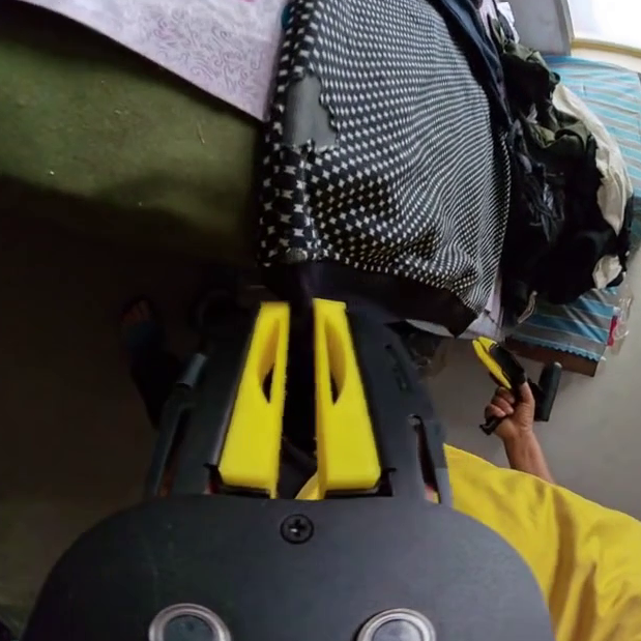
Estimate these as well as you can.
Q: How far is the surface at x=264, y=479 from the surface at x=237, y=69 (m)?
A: Approx. 0.195 m
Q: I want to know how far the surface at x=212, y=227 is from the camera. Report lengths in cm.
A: Approx. 16.4 cm
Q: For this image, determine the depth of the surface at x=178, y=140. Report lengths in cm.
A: Approx. 12.1 cm
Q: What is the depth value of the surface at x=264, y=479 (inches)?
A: Approx. 2.5 in
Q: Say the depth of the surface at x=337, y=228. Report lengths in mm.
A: Approx. 225 mm
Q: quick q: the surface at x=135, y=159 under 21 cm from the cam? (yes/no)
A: Yes
